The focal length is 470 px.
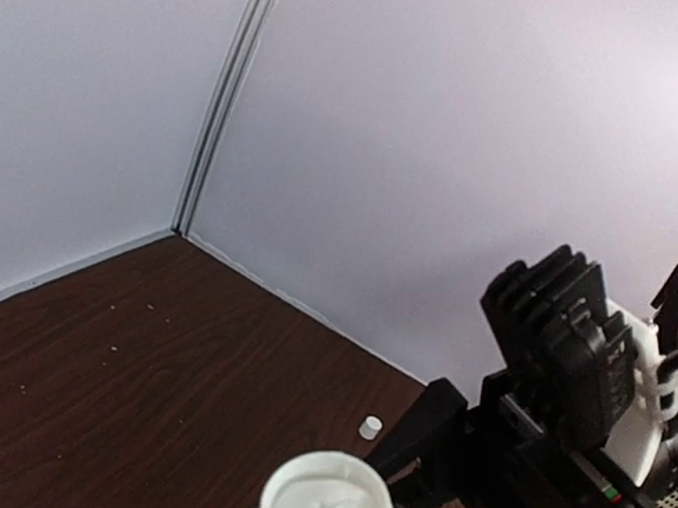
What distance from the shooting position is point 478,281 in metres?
0.76

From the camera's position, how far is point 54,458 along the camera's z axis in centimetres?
36.6

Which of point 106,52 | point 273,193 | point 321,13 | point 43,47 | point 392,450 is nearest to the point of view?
point 392,450

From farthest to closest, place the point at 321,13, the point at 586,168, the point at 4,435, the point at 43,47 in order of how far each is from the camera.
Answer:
1. the point at 321,13
2. the point at 586,168
3. the point at 43,47
4. the point at 4,435

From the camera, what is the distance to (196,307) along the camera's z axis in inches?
26.97

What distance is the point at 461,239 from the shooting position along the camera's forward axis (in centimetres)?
75.3

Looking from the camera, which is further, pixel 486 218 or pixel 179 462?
pixel 486 218

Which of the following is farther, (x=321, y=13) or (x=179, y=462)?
(x=321, y=13)

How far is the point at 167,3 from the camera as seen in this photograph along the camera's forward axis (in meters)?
0.58

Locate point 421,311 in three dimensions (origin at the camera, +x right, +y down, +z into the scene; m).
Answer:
(0.144, 0.099, 0.803)

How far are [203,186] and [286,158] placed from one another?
7.49 inches

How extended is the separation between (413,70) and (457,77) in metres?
0.07

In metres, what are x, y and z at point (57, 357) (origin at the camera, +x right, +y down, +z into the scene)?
(-0.334, 0.119, 0.477)

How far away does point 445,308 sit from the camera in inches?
31.00

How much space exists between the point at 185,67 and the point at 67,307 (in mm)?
416

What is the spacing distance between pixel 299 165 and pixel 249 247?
19.2 cm

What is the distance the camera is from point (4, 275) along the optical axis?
526 millimetres

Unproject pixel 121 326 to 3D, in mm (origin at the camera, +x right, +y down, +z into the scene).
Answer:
(-290, 95, 574)

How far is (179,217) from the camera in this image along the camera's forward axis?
2.946 ft

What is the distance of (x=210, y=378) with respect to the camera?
568mm

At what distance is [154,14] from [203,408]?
1.756 feet

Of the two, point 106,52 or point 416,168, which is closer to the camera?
point 106,52

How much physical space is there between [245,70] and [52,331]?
0.56m
